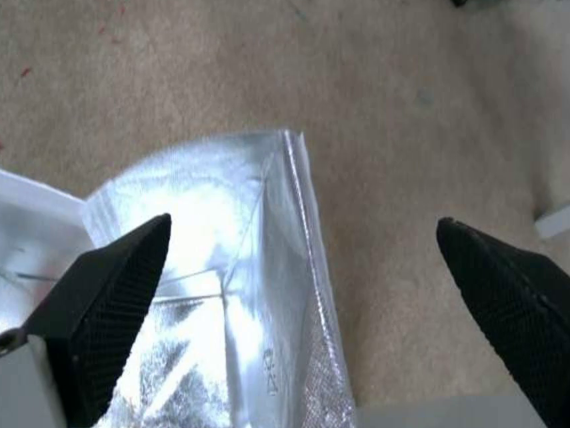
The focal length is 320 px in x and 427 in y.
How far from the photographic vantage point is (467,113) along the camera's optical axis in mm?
659

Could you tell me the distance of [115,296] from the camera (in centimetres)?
7.9

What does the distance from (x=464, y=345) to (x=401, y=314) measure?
0.343 feet

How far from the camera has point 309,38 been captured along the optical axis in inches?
23.35

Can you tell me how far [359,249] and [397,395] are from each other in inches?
5.88

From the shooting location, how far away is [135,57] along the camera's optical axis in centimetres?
45.5

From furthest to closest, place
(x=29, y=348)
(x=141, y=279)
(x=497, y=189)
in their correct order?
(x=497, y=189), (x=141, y=279), (x=29, y=348)

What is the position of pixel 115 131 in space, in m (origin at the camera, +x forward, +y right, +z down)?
(0.411, -0.221, -0.081)

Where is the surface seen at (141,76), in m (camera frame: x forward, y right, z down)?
(0.449, -0.204, -0.146)

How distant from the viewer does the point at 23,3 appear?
0.426m

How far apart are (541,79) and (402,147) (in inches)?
18.59

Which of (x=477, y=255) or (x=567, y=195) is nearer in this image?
(x=477, y=255)

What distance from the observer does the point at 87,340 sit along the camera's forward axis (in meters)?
0.068

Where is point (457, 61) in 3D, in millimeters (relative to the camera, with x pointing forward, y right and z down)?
(704, 372, -247)

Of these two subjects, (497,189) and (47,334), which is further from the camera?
(497,189)

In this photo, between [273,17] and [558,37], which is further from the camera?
[558,37]

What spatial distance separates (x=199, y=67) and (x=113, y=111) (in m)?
0.135

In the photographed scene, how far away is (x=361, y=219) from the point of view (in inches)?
19.33

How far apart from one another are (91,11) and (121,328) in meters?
0.506

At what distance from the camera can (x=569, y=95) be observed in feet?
2.594

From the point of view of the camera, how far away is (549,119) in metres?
0.737

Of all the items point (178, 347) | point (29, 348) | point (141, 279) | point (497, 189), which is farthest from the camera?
point (497, 189)
